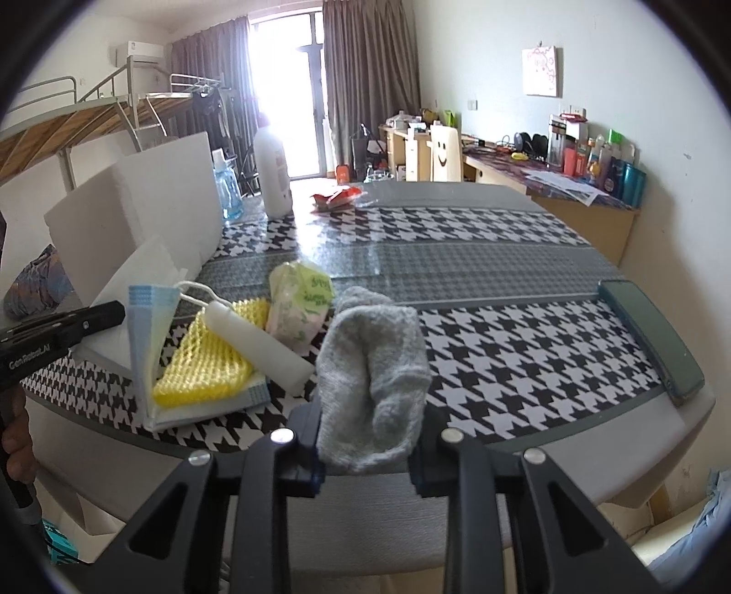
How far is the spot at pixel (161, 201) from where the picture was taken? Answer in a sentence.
Relative to the camera, the spot at pixel (161, 201) sits at a depth of 20.5 cm.

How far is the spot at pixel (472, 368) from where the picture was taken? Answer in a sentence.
Relative to the camera, the spot at pixel (472, 368) sits at a depth of 17.4 cm.

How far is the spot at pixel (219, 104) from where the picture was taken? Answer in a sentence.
Relative to the camera, the spot at pixel (219, 104) sits at a depth of 214.5 cm.

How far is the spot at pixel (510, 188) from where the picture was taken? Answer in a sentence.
Relative to the camera, the spot at pixel (510, 188) sits at a depth of 51.9 cm.

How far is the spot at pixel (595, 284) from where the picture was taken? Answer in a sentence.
Relative to the camera, the spot at pixel (595, 284) sits at a depth of 24.0 cm.

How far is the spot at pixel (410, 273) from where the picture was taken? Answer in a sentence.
Relative to the camera, the spot at pixel (410, 273) sits at a depth of 26.3 cm.

